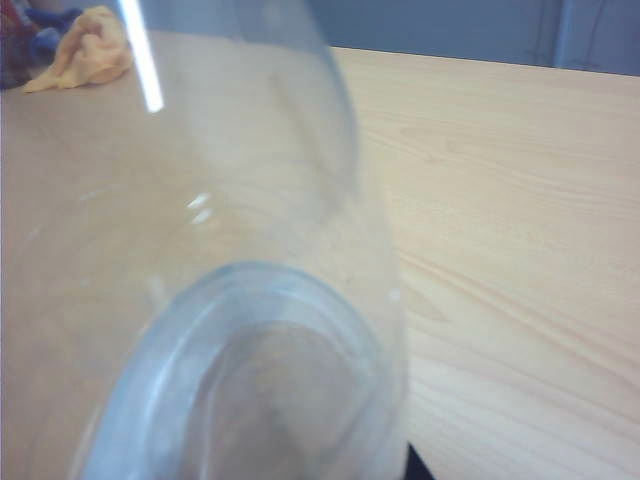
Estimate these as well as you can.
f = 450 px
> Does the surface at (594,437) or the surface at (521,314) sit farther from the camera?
surface at (521,314)
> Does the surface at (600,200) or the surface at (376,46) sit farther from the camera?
surface at (376,46)
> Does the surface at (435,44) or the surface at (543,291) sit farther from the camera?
surface at (435,44)
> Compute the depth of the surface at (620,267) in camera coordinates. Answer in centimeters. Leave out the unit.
25.3
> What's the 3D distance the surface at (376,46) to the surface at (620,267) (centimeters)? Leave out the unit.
197.7
